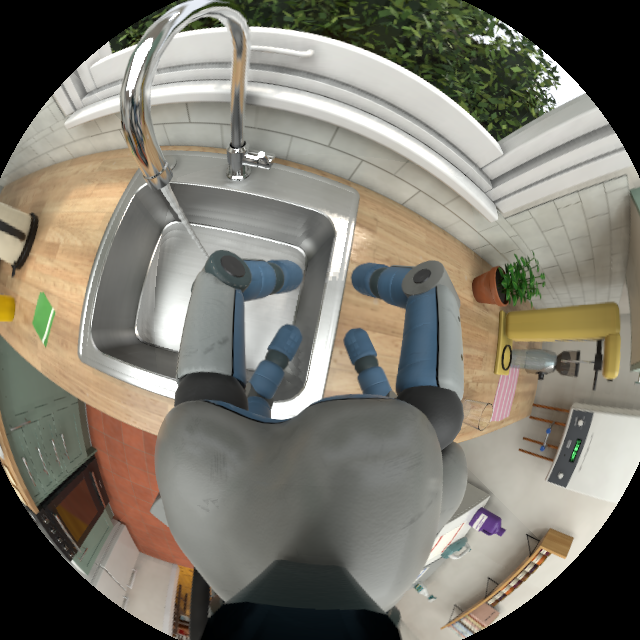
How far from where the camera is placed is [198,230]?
46.8 cm

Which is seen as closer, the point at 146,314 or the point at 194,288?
the point at 194,288

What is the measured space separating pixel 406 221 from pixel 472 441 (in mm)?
1644

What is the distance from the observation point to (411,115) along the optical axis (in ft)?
0.71

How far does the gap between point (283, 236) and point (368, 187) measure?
0.802 ft

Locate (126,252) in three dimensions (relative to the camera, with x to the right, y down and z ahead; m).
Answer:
(-0.437, -0.153, 0.316)

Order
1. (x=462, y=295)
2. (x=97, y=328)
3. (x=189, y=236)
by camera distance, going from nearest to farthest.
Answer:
(x=97, y=328), (x=189, y=236), (x=462, y=295)

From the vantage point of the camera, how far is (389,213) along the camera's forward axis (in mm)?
437

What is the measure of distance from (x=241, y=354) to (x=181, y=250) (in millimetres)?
556

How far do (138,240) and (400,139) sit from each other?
58.4 centimetres

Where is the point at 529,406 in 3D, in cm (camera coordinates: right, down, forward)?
(122.6, 50.6, 71.8)

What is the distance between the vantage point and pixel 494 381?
554mm

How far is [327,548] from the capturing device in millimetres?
17

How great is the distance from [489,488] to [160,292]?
2.07 metres

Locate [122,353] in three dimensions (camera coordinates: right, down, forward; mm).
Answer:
(-407, 69, 296)

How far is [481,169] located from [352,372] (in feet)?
1.64

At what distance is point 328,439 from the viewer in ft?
0.09

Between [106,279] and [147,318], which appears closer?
[106,279]

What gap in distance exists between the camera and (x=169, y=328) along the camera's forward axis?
441mm

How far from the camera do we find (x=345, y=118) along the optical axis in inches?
8.28

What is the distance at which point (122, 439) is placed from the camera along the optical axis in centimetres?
86.4

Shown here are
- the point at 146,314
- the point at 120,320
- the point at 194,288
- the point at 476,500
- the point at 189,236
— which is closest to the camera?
the point at 194,288

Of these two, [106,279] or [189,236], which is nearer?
[106,279]
